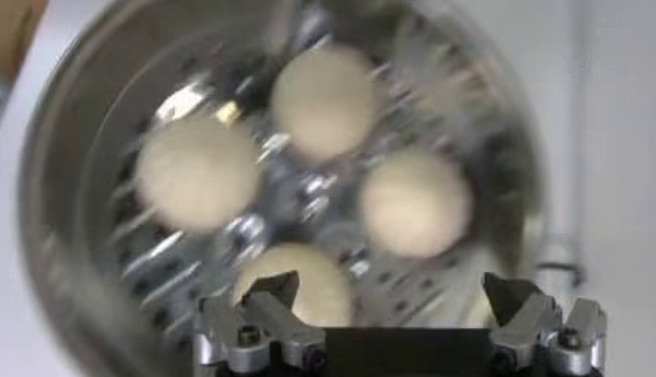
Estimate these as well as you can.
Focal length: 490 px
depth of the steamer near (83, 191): 31.4 centimeters
